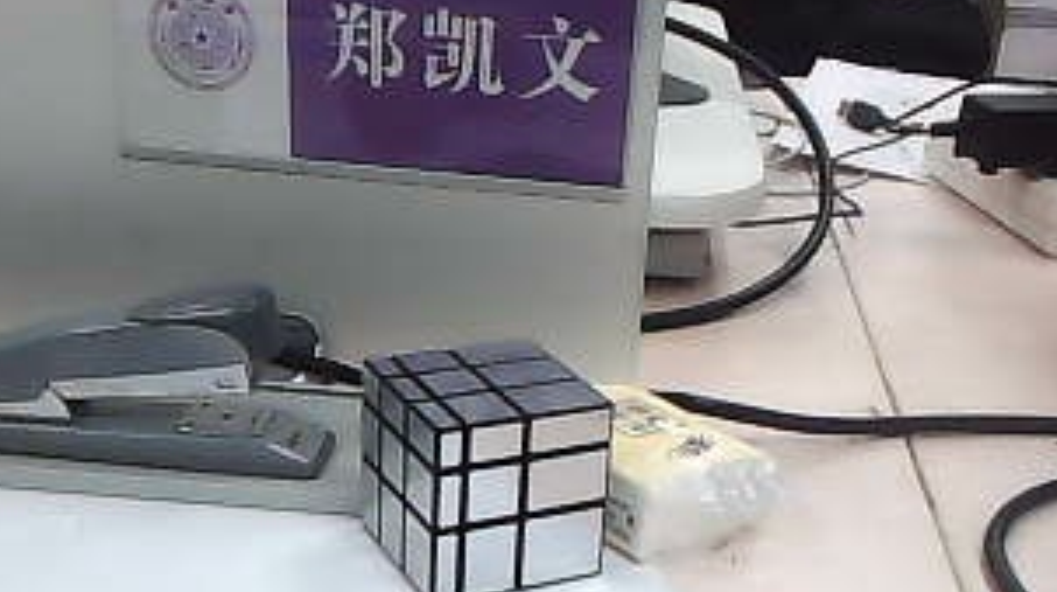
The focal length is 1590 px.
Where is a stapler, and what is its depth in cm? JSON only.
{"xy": [148, 387], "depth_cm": 52.7}
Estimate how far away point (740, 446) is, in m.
0.51
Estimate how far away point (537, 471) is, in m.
0.46
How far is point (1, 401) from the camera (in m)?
0.53
